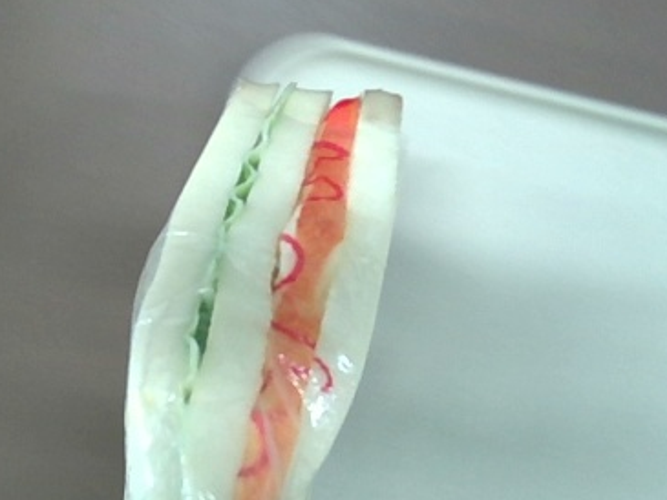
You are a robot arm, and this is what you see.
The nearer to the camera, of the sandwich @ (x=267, y=338) and the tray @ (x=600, y=393), is the sandwich.
The estimated depth of pixel (x=141, y=30) from the camera is 272 millimetres.
From where the picture was taken, pixel (x=273, y=488) is about 123 millimetres away.
